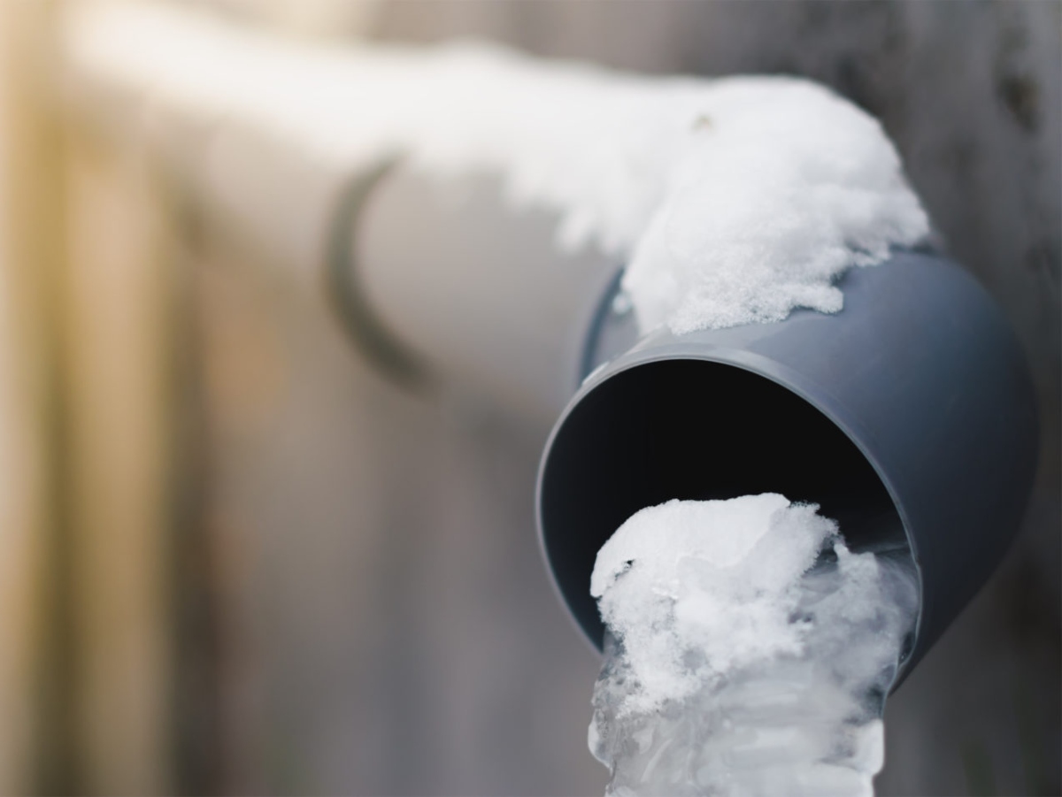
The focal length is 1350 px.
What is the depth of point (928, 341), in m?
0.244
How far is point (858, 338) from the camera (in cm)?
23.6
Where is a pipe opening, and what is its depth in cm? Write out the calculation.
Pixel: (696, 462)
Edge pixels: (542, 474), (861, 452)
Span in pixels = sqrt((861 - 542)^2 + (474 - 452)^2) = 320 px
Physical span: about 6.7 cm
Depth = focal length * physical span / span in pixels = 1350 * 6.7 / 320 = 28.3 cm
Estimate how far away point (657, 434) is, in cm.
28.5
